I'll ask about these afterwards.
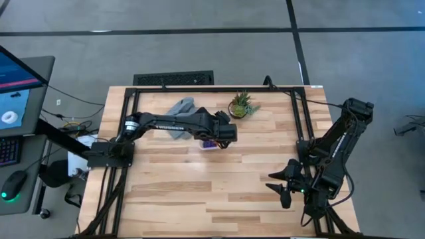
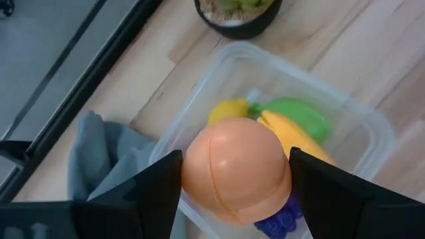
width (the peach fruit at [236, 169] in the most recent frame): 5.0 cm
